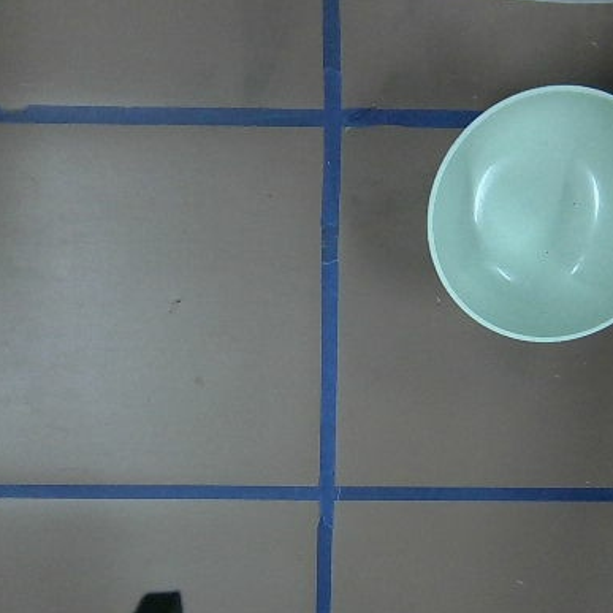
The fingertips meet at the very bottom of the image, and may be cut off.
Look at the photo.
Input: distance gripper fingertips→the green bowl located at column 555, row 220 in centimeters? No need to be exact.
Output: 33 cm
